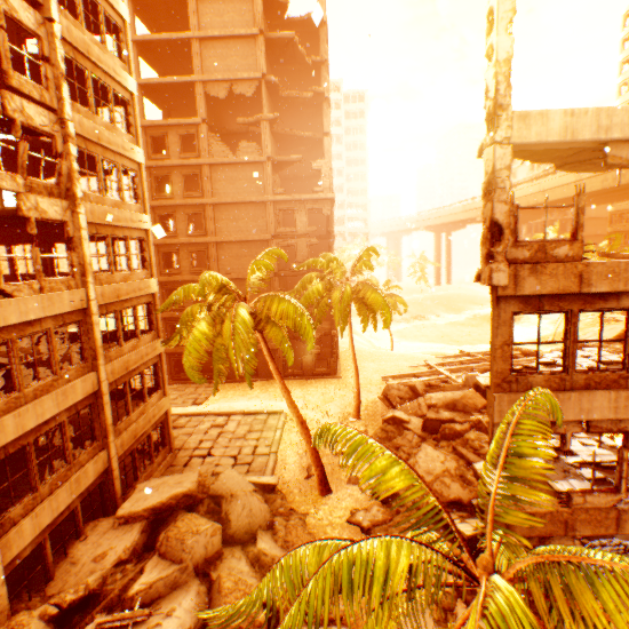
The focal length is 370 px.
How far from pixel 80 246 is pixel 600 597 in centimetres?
1512

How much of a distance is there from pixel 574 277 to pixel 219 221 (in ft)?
90.2

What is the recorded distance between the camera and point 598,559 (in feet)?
11.2

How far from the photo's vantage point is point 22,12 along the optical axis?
35.3ft

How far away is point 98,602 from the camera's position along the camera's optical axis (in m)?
10.2

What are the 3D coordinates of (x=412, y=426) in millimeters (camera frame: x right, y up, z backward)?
(5321, -6012, -19794)

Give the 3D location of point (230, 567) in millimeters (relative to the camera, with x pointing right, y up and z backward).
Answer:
(-2503, -7587, -11250)

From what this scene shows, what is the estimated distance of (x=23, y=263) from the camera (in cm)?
6541

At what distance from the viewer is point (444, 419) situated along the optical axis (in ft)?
62.1

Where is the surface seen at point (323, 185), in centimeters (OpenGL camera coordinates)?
(74, 1059, -2979)

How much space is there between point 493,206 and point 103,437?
1495 centimetres

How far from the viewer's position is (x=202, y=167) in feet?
97.8

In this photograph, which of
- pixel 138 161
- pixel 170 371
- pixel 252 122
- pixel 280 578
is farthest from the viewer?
pixel 170 371

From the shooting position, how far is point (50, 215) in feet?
38.4

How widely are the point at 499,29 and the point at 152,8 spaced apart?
1317 inches

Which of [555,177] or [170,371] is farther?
[555,177]

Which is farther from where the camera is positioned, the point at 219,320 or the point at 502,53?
the point at 219,320

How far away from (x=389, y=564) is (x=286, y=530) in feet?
36.6

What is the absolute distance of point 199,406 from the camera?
27.1 m

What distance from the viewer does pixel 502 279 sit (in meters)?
7.90

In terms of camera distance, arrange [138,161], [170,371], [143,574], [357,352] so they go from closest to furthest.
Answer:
[143,574] → [138,161] → [170,371] → [357,352]

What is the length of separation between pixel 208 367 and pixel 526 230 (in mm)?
70808

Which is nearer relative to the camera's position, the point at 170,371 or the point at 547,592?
the point at 547,592
